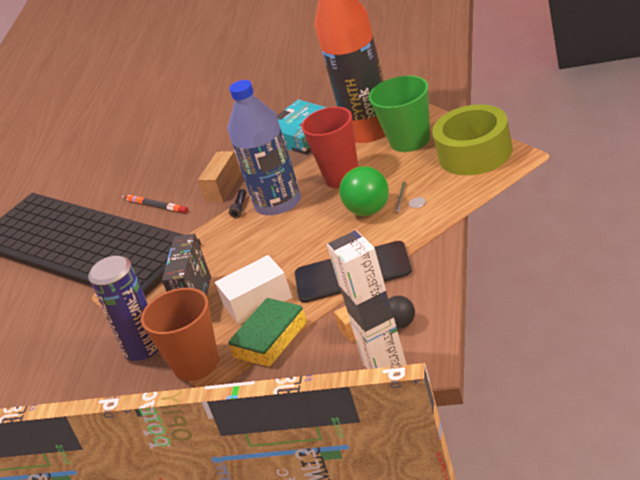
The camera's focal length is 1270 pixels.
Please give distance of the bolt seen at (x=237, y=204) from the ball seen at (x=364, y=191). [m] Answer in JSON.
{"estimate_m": 0.21}

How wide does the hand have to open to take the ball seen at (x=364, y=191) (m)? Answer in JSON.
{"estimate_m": 0.06}

